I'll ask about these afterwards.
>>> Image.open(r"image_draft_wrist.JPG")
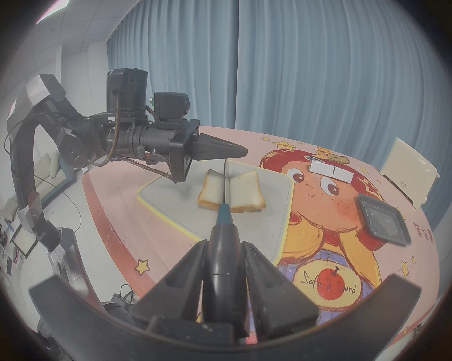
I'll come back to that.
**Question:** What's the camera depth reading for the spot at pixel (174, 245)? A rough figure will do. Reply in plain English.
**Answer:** The depth of the spot at pixel (174, 245) is 13 cm.

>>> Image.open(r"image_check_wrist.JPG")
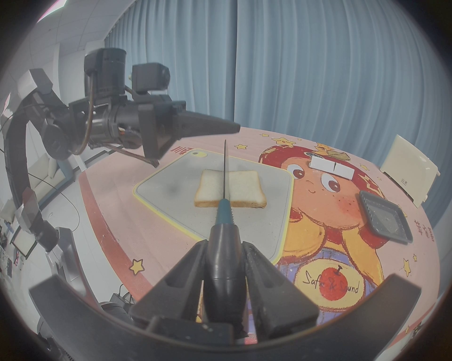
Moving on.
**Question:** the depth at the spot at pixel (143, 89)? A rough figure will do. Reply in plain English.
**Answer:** Judging by eye, the spot at pixel (143, 89) is 9 cm from the camera.

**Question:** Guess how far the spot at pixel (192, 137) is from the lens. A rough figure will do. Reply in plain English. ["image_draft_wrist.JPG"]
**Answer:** Looking through the camera, the spot at pixel (192, 137) is about 15 cm away.

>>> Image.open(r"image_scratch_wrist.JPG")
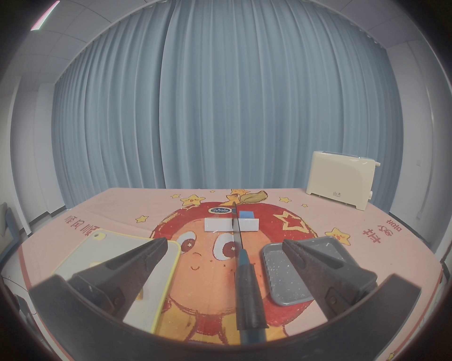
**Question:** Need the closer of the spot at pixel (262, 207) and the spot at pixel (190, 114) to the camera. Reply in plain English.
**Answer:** In the comparison between the spot at pixel (262, 207) and the spot at pixel (190, 114), the closer to the camera is the spot at pixel (262, 207).

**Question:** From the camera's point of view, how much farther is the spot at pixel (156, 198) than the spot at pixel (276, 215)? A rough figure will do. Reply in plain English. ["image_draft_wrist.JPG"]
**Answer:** Measured from the camera, the spot at pixel (156, 198) sits behind the spot at pixel (276, 215) by 3 cm.

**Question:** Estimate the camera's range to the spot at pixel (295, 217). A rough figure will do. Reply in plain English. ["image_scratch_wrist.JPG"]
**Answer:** The camera is separated from the spot at pixel (295, 217) by 28 cm.

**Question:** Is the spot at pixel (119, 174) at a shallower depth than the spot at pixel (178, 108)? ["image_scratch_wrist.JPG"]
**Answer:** no

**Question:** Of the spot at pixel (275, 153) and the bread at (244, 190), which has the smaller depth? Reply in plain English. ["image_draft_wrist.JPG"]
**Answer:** Out of the spot at pixel (275, 153) and the bread at (244, 190), closest to the camera is the bread at (244, 190).

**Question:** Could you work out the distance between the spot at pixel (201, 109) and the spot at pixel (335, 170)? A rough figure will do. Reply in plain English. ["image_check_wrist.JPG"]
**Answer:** The distance of the spot at pixel (201, 109) from the spot at pixel (335, 170) is about 122 cm.

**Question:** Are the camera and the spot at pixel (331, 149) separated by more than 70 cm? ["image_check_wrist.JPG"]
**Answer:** no

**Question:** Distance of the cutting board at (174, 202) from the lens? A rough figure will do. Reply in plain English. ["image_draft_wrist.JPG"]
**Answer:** The range from the camera to the cutting board at (174, 202) is 19 cm.

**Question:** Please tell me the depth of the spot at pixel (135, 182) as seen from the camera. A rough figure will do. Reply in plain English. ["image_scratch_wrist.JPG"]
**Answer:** Along the camera's viewing axis, the spot at pixel (135, 182) is 106 cm out.

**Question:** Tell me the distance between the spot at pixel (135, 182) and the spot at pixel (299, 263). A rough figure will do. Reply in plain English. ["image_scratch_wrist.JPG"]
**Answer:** The spot at pixel (135, 182) and the spot at pixel (299, 263) sit about 139 cm from each other.

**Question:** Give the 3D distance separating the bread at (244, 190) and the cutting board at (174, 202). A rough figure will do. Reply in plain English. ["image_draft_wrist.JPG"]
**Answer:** The distance from the bread at (244, 190) to the cutting board at (174, 202) is 11 cm.

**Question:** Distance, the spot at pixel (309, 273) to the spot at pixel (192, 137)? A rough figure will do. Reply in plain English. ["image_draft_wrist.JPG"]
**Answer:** The segment joining the spot at pixel (309, 273) and the spot at pixel (192, 137) has a length of 21 cm.

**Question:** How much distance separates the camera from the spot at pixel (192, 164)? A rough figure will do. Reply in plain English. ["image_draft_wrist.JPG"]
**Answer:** The distance from the camera to the spot at pixel (192, 164) is 28 cm.

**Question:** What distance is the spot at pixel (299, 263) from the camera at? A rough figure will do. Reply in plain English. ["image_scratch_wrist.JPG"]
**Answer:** Measured from the camera, the spot at pixel (299, 263) is 7 cm away.

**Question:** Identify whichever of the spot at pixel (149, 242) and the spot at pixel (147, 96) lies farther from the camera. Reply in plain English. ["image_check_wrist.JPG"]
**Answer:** Checking the spot at pixel (149, 242) against the spot at pixel (147, 96), the farther from the camera turns out to be the spot at pixel (149, 242).

